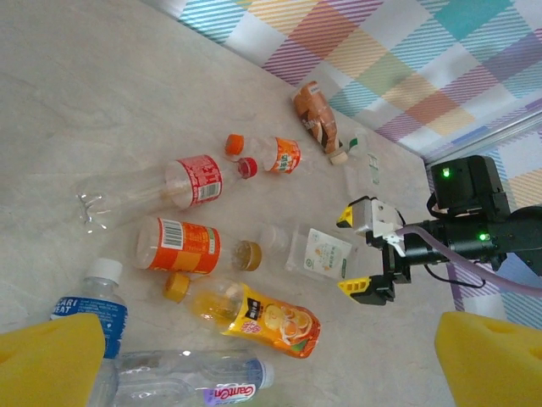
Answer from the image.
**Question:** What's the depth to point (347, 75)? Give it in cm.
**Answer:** Looks like 67.7 cm.

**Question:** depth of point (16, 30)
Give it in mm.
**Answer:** Somewhere near 393 mm.

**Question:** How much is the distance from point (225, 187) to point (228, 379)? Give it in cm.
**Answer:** About 24.8 cm.

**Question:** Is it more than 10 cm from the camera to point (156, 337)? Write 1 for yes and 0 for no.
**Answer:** 1

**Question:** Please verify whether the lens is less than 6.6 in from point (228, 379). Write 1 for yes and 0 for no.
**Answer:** 0

